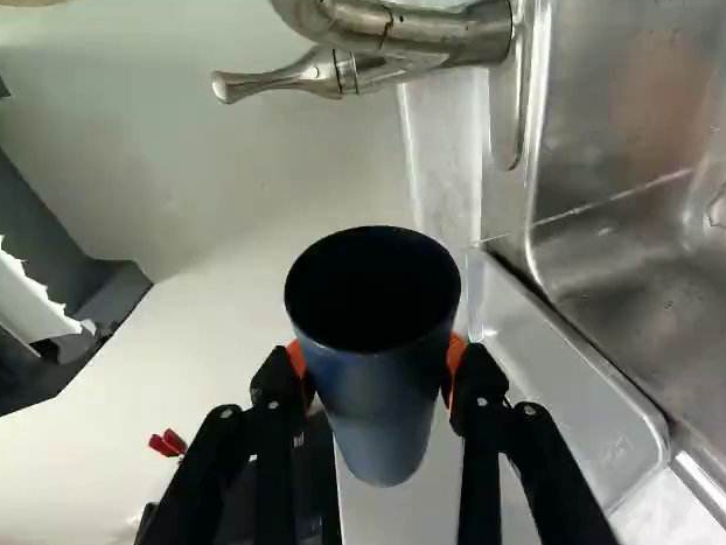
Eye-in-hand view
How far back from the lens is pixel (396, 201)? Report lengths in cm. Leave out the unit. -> 45
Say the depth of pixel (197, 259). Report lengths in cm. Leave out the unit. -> 44
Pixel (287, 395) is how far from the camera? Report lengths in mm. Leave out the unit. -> 124
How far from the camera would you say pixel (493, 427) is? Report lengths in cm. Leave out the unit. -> 11
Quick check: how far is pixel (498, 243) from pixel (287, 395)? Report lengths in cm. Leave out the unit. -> 36
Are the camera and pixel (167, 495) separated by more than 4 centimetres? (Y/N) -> Y
